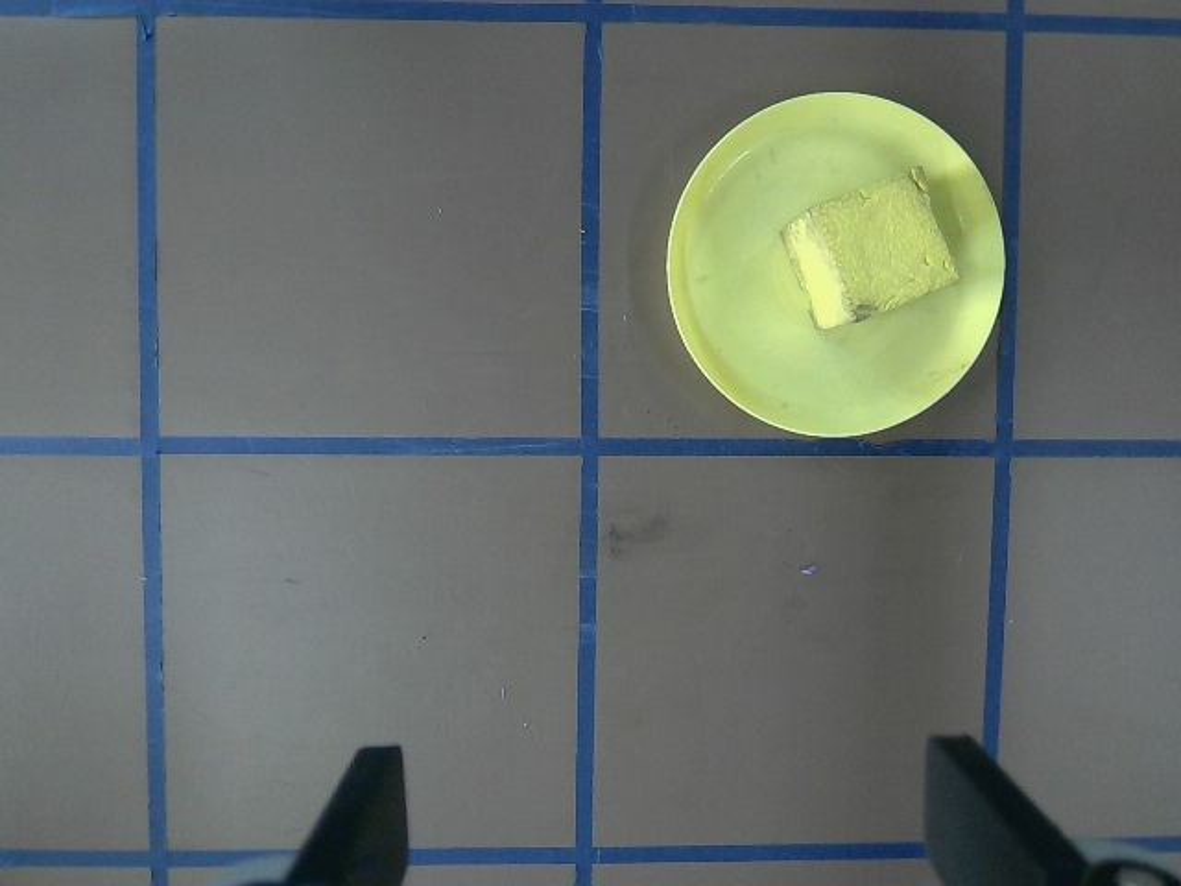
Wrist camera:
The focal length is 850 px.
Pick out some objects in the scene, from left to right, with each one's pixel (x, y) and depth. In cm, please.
yellow plate: [739, 309]; 47.4 cm
yellow block: [862, 253]; 41.3 cm

